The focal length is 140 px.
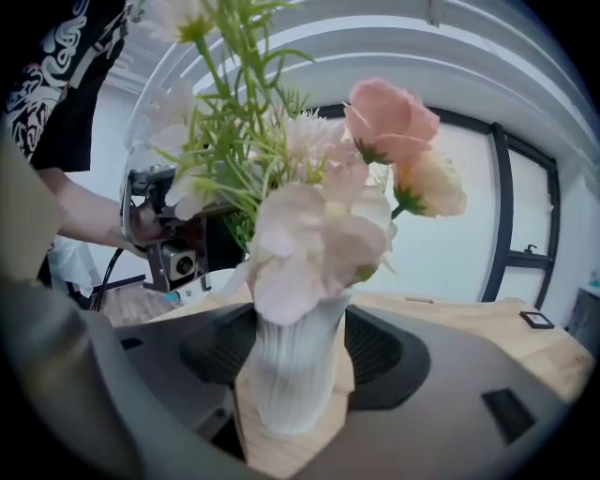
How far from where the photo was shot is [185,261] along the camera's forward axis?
110 millimetres

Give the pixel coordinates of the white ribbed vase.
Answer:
[292, 384]

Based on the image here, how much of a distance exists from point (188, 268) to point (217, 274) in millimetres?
1608

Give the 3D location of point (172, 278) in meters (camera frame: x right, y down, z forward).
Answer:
(-0.114, 0.038, 0.097)

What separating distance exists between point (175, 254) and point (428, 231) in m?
1.068

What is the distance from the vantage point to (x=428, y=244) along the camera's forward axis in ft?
2.272

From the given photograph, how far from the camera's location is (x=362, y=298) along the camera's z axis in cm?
47.1

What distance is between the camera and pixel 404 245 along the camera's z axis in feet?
2.475

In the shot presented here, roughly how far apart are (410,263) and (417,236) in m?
0.175

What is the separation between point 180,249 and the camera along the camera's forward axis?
0.352 ft

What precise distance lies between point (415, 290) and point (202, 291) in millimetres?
2041

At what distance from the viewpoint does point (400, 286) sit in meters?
0.778

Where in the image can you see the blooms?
(319, 225)

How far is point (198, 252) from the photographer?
0.423 ft

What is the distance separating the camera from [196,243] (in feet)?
0.415

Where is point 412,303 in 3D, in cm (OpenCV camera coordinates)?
(41.9, 24.9, 41.5)
